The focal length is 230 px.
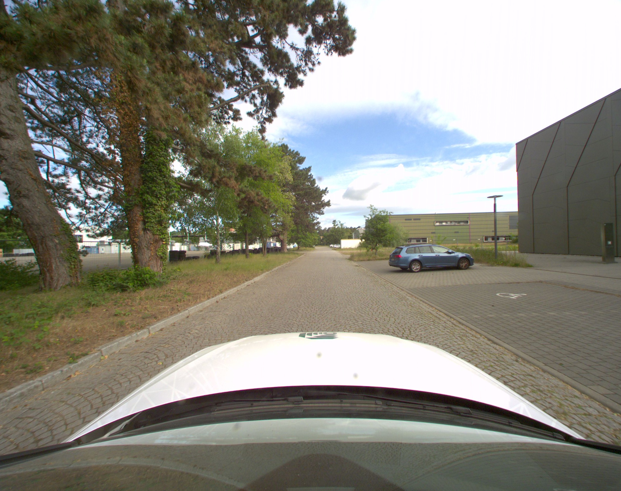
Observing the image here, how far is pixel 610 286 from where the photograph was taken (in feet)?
23.3

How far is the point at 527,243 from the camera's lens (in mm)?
20273

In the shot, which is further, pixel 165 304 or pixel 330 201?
pixel 330 201

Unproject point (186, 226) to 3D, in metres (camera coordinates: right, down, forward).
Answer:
(-9.47, -1.30, 17.11)

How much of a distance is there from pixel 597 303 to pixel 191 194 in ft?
48.0

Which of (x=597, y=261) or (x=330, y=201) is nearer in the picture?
(x=597, y=261)

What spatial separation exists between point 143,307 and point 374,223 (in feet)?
69.4

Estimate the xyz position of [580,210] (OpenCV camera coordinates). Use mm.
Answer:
(18344, -2276, 16047)

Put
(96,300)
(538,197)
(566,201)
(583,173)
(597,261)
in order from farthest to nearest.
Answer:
(538,197) > (566,201) > (583,173) > (597,261) > (96,300)

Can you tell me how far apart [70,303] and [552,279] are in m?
14.4

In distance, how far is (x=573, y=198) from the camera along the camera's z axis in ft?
54.3

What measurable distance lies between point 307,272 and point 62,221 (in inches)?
377

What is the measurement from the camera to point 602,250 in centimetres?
1191

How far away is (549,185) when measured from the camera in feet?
59.9

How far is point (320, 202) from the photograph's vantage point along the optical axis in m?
32.3

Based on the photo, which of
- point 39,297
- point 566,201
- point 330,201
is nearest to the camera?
point 39,297

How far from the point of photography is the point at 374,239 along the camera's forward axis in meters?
23.1

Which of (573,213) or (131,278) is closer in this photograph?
(131,278)

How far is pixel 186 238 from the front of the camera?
54.3ft

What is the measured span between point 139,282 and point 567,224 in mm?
25712

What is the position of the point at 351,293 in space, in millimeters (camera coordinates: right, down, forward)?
(1147, 1544, 7325)

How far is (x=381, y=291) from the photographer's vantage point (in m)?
7.79

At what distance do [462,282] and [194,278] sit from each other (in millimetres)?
10299
